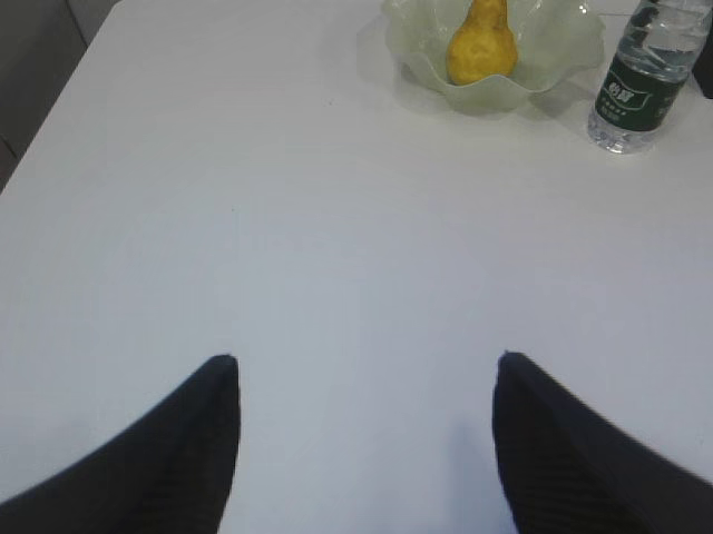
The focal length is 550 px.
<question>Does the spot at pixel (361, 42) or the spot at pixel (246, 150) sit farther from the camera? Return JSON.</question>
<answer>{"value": "spot at pixel (361, 42)"}</answer>
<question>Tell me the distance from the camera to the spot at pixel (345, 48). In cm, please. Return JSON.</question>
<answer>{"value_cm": 59.1}</answer>
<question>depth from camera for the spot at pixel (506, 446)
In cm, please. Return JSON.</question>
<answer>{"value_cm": 11.0}</answer>
